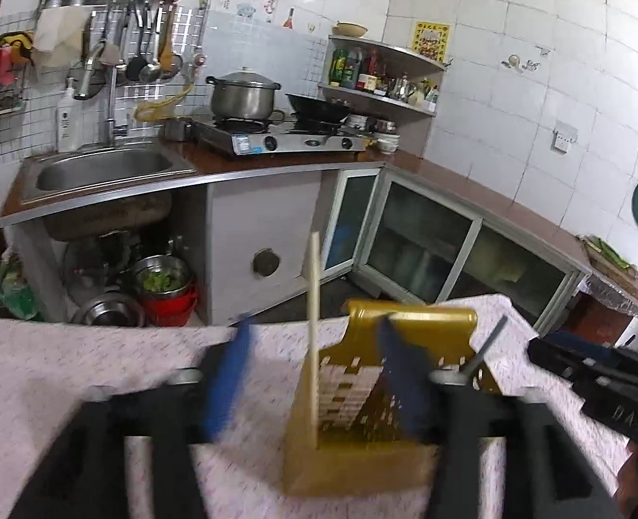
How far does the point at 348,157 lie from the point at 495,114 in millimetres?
1011

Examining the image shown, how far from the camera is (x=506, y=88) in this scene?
4.247 feet

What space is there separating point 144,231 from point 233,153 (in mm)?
607

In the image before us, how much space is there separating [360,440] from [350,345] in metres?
0.141

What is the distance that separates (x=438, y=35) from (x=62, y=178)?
6.975 ft

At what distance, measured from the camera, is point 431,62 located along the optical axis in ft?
4.673

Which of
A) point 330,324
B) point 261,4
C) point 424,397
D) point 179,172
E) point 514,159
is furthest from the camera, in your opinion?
point 514,159

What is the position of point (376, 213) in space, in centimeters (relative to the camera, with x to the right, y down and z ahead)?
(29.8, -23.6, 152.9)

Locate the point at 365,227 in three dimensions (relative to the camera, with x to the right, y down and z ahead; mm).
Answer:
(248, -171, 1592)

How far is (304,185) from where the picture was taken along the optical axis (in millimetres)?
1190

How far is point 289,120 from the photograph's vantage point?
141.1 centimetres

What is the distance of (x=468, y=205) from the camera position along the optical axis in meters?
1.175

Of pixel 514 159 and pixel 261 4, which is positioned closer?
pixel 261 4

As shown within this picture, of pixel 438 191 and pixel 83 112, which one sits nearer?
pixel 83 112

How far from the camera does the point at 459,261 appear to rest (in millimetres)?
1285

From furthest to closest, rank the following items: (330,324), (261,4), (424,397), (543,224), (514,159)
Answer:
(514,159)
(543,224)
(261,4)
(330,324)
(424,397)

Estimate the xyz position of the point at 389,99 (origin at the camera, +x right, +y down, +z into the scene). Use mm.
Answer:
(409, -906, 1504)

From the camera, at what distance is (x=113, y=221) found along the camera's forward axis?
27.65 inches

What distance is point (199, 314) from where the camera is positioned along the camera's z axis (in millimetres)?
1143

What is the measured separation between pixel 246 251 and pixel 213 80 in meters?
0.660

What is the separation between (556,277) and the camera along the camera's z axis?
98.0cm

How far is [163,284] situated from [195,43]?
101.5 cm

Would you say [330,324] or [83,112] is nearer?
[330,324]
